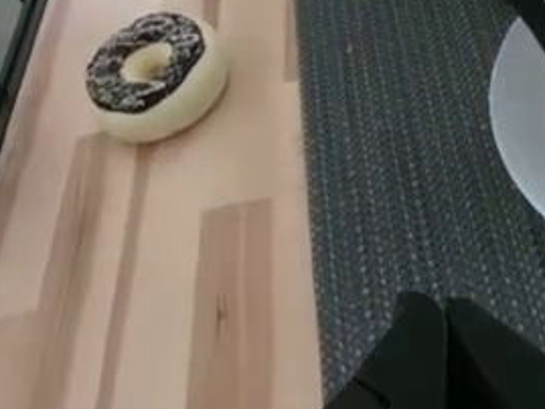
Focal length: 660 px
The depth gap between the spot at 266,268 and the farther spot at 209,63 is 6 cm.
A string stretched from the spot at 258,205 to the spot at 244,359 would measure 8 cm.
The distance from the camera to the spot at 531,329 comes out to 24 cm.
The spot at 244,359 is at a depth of 29 cm.
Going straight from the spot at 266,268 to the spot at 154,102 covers 11 cm.
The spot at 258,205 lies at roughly 33 cm from the camera.
